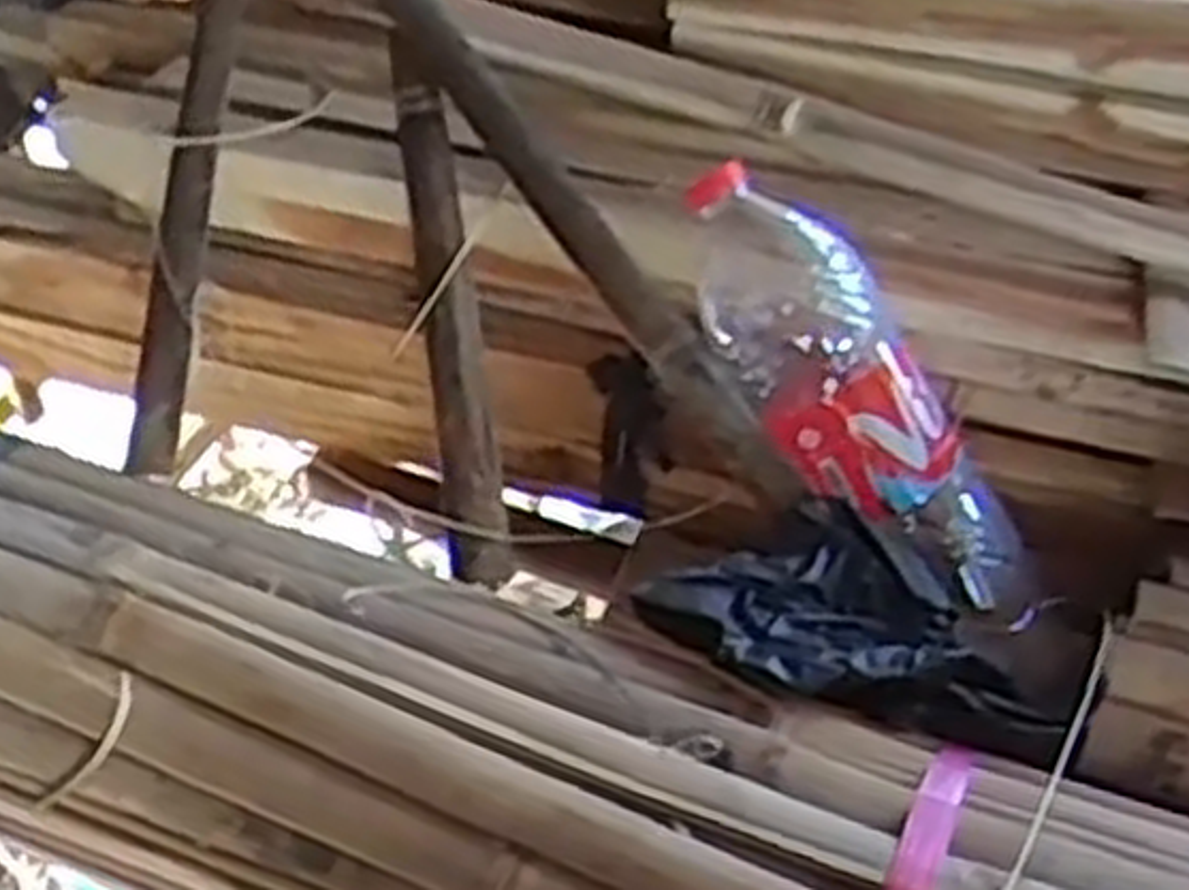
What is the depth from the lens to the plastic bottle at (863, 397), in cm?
85.4
